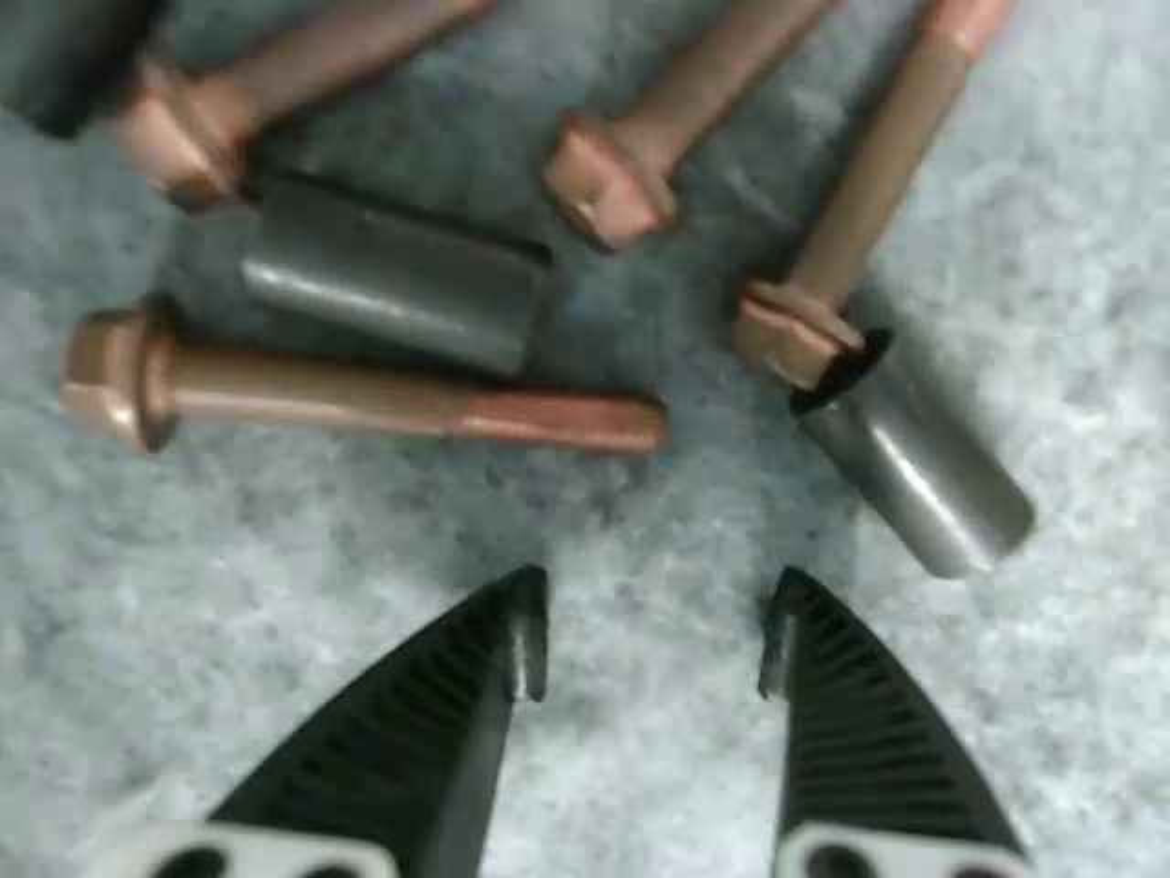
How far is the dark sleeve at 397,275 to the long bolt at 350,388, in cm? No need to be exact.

2 centimeters.

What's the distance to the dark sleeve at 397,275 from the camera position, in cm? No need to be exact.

10 centimeters.

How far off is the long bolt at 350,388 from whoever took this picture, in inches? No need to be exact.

4 inches.

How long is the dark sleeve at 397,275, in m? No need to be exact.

0.04 meters.

